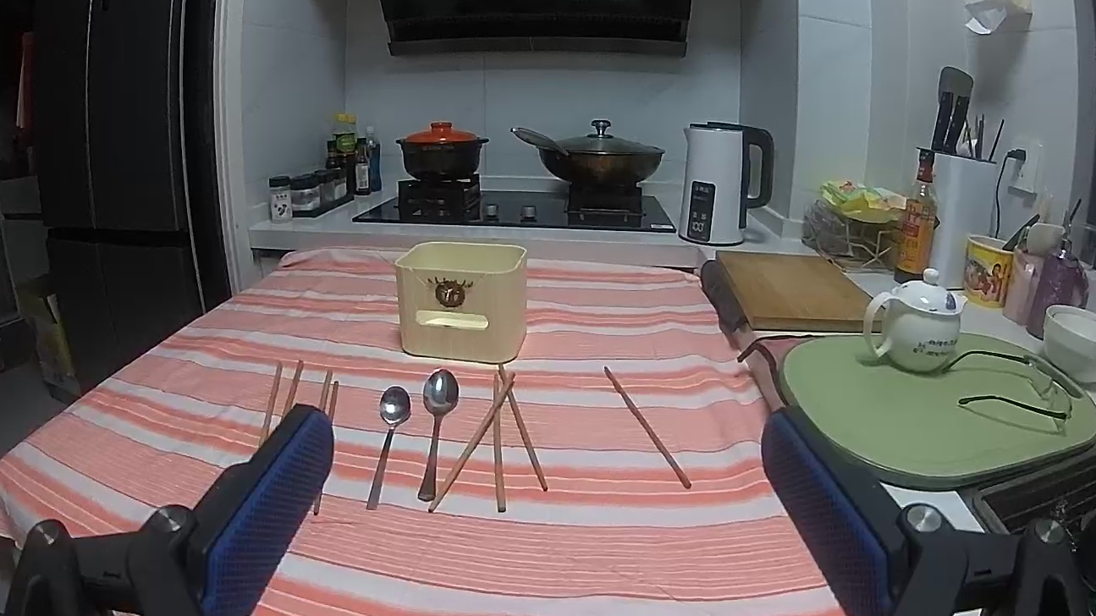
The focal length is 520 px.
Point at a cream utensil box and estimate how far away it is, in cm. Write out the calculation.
Position in the image: (462, 295)
Edges: (398, 302), (526, 303)
Span in the image = sqrt((526 - 398)^2 + (303 - 302)^2) = 128 px
Actual span ≈ 17.0 cm
Distance = focal length * actual span / span in the image = 520 * 17.0 / 128 = 69.1 cm
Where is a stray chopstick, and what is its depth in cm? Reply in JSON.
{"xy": [664, 452], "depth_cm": 48.7}
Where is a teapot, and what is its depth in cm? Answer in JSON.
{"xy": [923, 315], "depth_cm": 44.4}
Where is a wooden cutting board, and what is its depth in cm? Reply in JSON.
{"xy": [782, 292], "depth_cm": 70.9}
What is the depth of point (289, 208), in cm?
118.0
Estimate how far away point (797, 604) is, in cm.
28.4
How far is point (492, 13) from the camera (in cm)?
135.9
